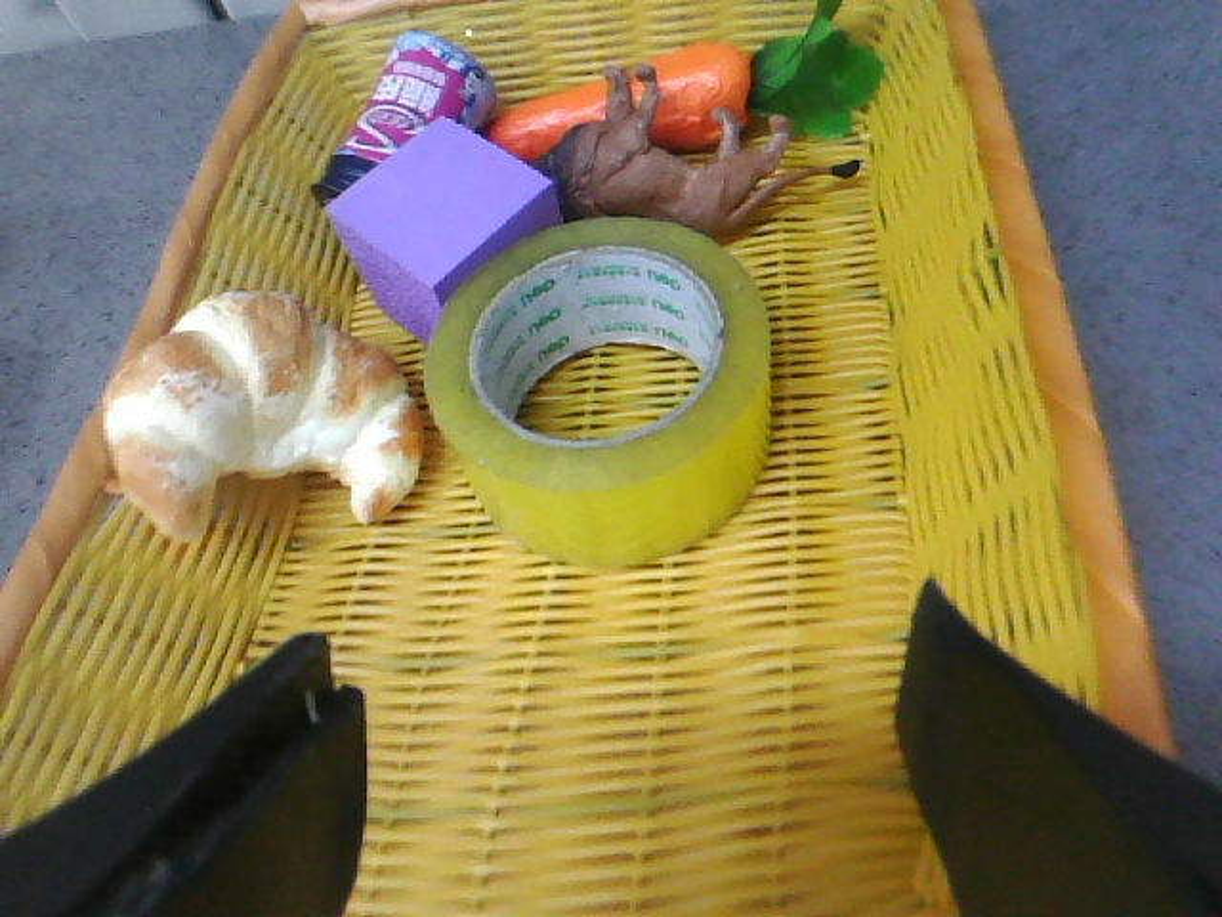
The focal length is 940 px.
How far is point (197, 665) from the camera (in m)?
0.296
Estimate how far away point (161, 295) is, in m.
0.326
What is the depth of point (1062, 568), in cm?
22.0
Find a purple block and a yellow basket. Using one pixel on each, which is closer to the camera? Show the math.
Purple block: at (442, 214), depth ~ 32.5 cm
Yellow basket: at (993, 480), depth ~ 25.4 cm
Depths: 25.4 < 32.5
Answer: yellow basket
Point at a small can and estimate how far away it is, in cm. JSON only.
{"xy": [411, 106], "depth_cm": 36.7}
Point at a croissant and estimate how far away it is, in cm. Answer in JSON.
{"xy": [251, 402], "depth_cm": 30.1}
